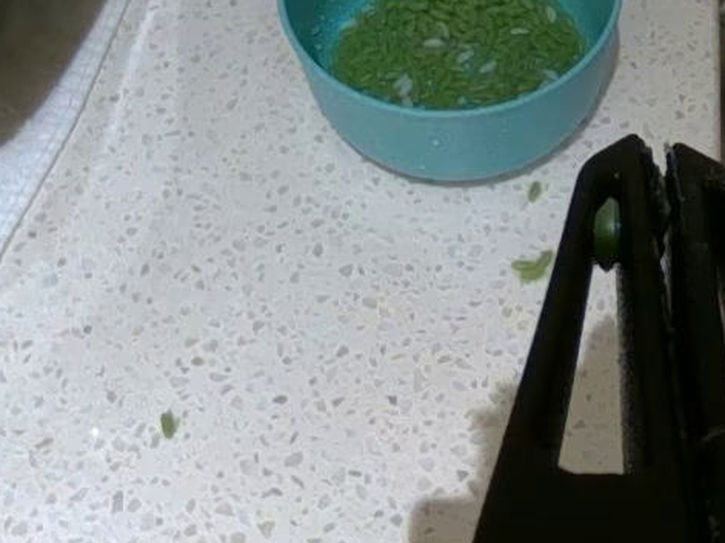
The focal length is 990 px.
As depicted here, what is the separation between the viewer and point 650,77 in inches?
12.91

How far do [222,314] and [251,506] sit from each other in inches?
2.35

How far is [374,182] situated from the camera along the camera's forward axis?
1.064 ft

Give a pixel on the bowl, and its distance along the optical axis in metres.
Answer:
(451, 20), 0.341 metres

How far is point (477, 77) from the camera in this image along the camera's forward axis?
32.8cm

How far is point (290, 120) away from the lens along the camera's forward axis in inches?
13.45

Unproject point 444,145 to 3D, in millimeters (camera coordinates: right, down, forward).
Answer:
(24, -37, 286)

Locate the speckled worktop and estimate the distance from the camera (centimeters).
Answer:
(222, 433), 29.4 centimeters

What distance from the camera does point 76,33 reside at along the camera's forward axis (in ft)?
1.206

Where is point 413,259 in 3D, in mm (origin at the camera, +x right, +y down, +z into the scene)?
(17, -4, 310)

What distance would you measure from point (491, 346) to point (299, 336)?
57 mm

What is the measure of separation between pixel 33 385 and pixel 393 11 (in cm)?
16.4

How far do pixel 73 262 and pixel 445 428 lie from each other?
12.9 centimetres

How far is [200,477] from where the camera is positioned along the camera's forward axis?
28.9 centimetres

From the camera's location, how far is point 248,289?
31.4cm

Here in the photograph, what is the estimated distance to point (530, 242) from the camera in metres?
0.305
